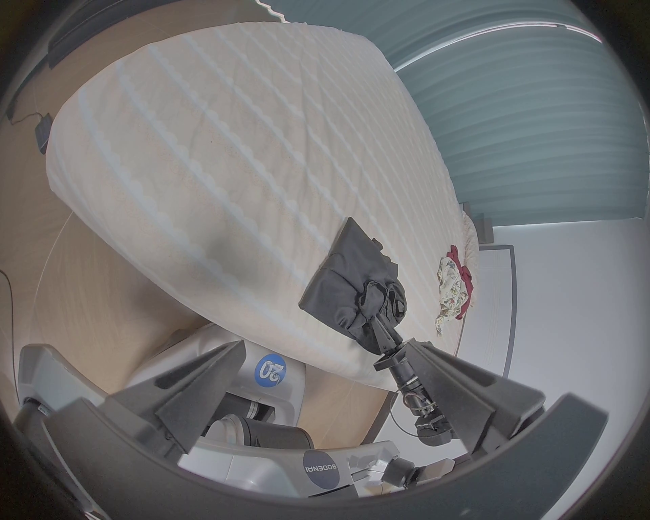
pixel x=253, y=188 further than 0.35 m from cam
No

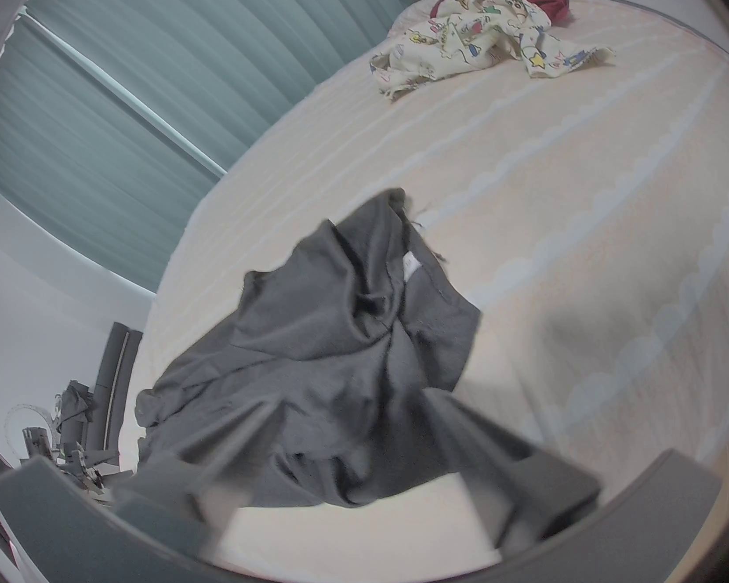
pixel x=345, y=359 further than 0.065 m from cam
Yes

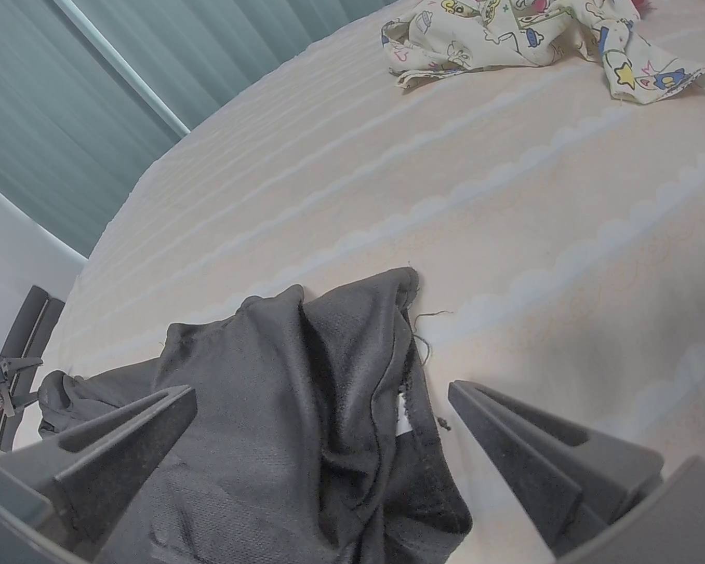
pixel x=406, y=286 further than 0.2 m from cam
No

